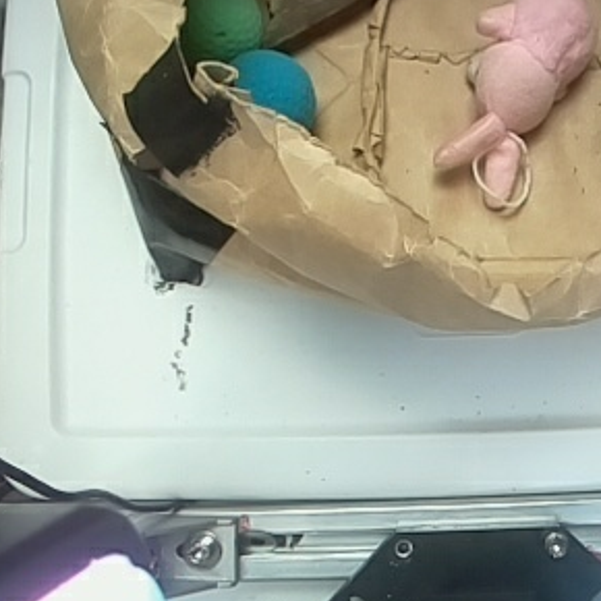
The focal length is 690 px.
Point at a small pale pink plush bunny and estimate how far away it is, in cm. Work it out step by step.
Pixel: (525, 71)
Endpoints: (474, 58), (561, 98)
Size in pixels = √((561 − 474)² + (98 − 58)²) = 96 px
Physical size ≈ 3.8 cm
Depth = focal length × physical size ÷ size in pixels = 690 × 3.8 ÷ 96 = 27.3 cm
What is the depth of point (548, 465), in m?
0.28
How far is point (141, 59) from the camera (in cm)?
18.2
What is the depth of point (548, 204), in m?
0.29
